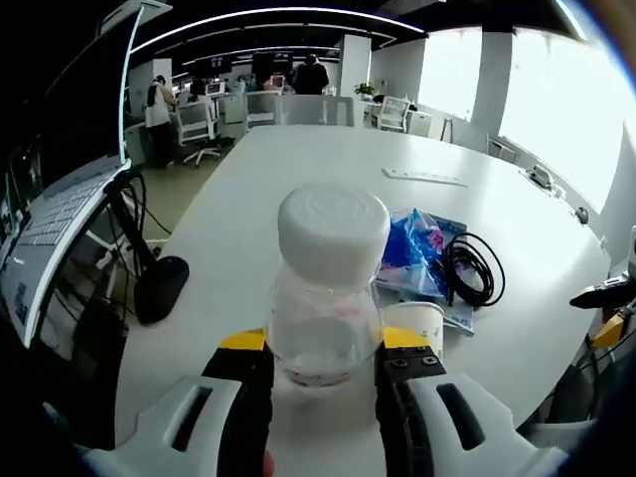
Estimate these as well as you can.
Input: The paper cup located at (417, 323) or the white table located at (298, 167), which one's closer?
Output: The paper cup
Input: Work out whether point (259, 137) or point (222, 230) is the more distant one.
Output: Point (259, 137)
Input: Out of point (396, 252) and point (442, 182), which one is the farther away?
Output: Point (442, 182)
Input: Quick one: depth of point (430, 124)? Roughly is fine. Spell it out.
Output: Two hundred eighty-six centimetres
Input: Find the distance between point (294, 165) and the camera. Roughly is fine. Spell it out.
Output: Fifty-one centimetres
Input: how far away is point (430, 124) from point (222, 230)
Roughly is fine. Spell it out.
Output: Three hundred seventy-nine centimetres
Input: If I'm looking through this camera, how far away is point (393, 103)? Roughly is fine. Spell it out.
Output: Two hundred sixty-eight centimetres
